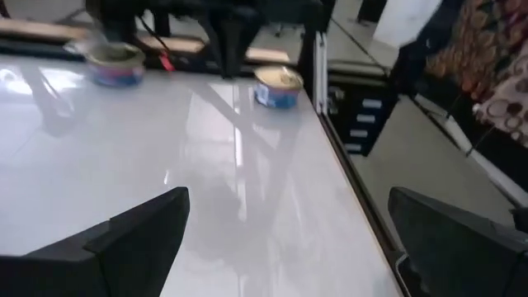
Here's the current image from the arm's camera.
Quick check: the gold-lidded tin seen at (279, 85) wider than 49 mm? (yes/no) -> Yes
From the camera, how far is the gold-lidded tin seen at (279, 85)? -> 45.3 cm
